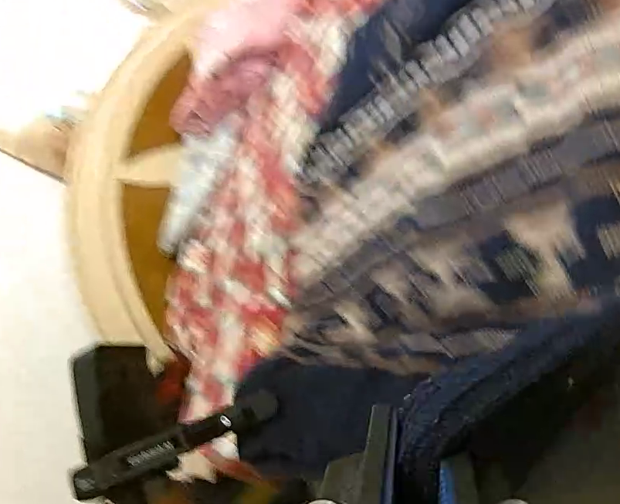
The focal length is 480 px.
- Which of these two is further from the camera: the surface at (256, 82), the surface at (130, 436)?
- the surface at (256, 82)
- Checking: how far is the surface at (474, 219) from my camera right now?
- around 24.6 centimeters
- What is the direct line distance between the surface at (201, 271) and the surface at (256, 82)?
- around 66.3 centimeters
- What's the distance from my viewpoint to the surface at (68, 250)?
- around 144.1 centimeters
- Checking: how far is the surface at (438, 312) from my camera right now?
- around 27.9 centimeters
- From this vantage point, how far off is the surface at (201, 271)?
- around 104.7 centimeters
